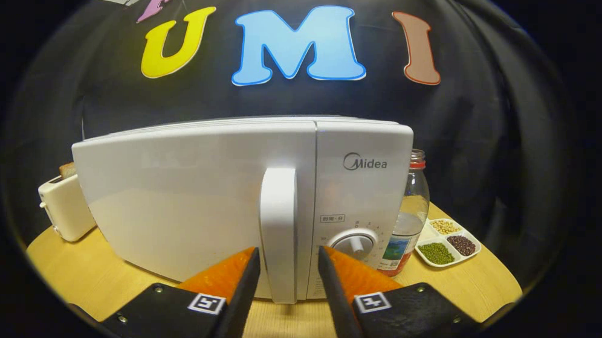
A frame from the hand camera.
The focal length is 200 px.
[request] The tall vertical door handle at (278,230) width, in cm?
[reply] 2.0 centimeters
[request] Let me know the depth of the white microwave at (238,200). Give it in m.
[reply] 0.130 meters
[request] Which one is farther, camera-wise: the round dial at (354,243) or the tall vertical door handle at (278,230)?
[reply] the round dial
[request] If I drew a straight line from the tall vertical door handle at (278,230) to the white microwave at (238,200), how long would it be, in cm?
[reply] 4.0 centimeters
